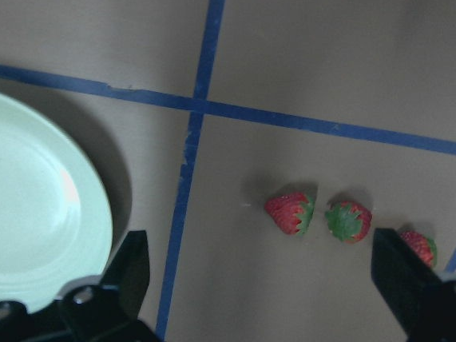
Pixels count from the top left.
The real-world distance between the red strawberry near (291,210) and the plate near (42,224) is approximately 19 centimetres.
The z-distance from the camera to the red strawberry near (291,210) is 26 centimetres.
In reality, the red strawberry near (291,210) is 3 centimetres wide.
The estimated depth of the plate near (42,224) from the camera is 29 centimetres.
